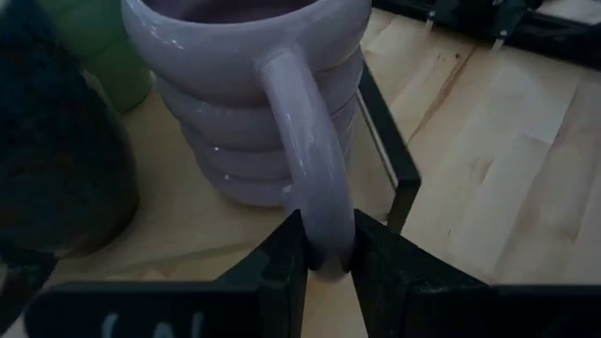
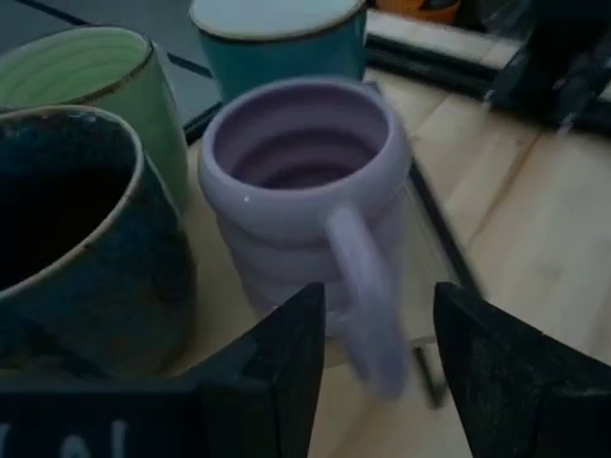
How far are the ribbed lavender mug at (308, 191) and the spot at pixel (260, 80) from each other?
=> 9.5 centimetres or so.
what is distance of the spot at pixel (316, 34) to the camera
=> 19.8 centimetres or so.
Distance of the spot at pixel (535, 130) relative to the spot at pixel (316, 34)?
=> Just about 45.4 centimetres.
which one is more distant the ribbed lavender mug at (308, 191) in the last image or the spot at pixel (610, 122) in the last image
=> The spot at pixel (610, 122) in the last image, I'd say.
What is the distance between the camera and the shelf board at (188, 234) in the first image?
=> I'd estimate 16.3 centimetres.
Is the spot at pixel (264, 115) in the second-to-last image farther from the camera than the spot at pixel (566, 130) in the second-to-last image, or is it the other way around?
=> That would be the spot at pixel (566, 130) in the second-to-last image.
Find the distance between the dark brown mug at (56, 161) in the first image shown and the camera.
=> About 10.8 centimetres.
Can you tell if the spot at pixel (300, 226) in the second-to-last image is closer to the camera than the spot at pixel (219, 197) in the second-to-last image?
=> Yes.
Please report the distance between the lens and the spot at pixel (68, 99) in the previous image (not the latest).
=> Somewhere near 10.6 centimetres.
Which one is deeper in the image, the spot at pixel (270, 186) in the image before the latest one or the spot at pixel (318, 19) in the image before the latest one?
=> I'd go with the spot at pixel (270, 186) in the image before the latest one.
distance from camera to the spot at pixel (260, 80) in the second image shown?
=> 21.1 centimetres.
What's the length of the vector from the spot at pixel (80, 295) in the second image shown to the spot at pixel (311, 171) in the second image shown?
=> Around 11.2 centimetres.
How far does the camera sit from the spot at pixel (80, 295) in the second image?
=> 13.6 centimetres or so.
